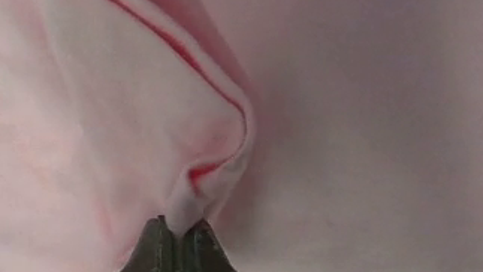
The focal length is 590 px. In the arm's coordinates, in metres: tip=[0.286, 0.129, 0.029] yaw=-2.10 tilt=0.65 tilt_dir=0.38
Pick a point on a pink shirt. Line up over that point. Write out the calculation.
Pink shirt: pixel (157, 126)
Where the gripper would land: (194, 220)
Gap right in the image ≈ -0.008 m
Gap up in the image ≈ 0.026 m
Image right, in the arm's axes = (cos(yaw), sin(yaw)) = (cos(-2.10), sin(-2.10)) = (-0.505, -0.863)
Image up, in the arm's axes = (-sin(yaw), cos(yaw)) = (0.863, -0.505)
Move = gap right × image right + gap up × image up = -0.008 × (-0.505, -0.863) + 0.026 × (0.863, -0.505) = (0.026, -0.006) m
Target = tip + move = (0.286, 0.129) + (0.026, -0.006) = (0.312, 0.123) m
Distance to move = √(0.026² + (-0.006)²) = 0.027 m
Lined up before the move (within 0.02 m)? 0.027 ≥ 0.02, so no
